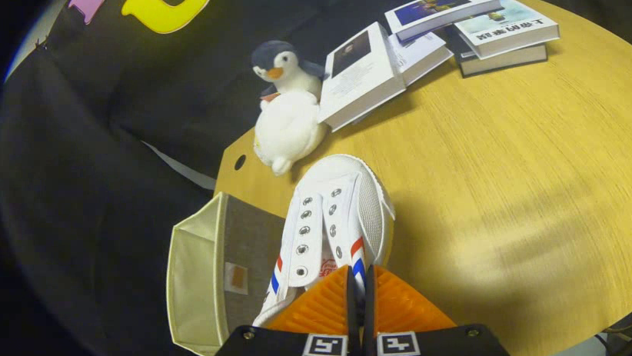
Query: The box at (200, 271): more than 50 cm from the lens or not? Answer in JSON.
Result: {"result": false}
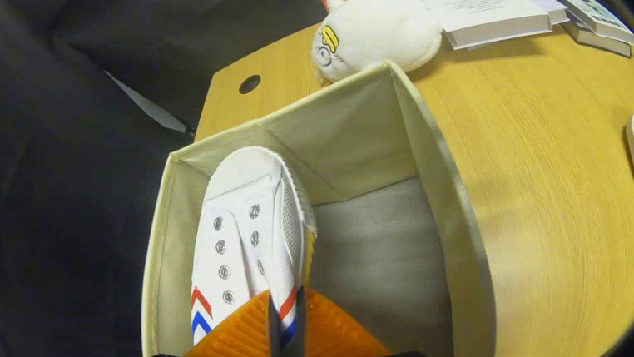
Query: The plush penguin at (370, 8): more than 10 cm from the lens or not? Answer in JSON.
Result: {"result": true}
